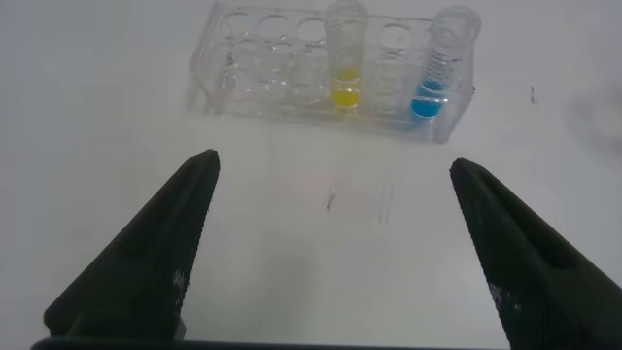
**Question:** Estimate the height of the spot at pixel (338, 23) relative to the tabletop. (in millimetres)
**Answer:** Measured up from the tabletop, the spot at pixel (338, 23) is at 116 millimetres.

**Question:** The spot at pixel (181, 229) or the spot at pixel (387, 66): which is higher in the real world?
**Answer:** Of the spot at pixel (181, 229) and the spot at pixel (387, 66), the spot at pixel (181, 229) is higher.

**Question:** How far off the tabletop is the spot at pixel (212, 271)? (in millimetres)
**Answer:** Relative to the tabletop, the height of the spot at pixel (212, 271) is 0 millimetres.

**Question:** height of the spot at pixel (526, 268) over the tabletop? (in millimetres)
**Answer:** Measured up from the tabletop, the spot at pixel (526, 268) is at 207 millimetres.

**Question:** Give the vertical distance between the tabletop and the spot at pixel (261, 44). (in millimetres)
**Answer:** Measured up from the tabletop, the spot at pixel (261, 44) is at 15 millimetres.

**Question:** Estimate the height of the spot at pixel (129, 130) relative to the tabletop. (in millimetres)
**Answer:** Measured up from the tabletop, the spot at pixel (129, 130) is at 0 millimetres.

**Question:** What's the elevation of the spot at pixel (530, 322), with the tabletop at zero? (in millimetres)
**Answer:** The spot at pixel (530, 322) is 204 millimetres above the tabletop.

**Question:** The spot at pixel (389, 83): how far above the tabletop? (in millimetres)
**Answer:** Measured up from the tabletop, the spot at pixel (389, 83) is at 27 millimetres.

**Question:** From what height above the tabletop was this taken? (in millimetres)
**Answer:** The lens's height over the tabletop is 290 millimetres.

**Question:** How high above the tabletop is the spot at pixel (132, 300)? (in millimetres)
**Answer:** The spot at pixel (132, 300) is 225 millimetres above the tabletop.

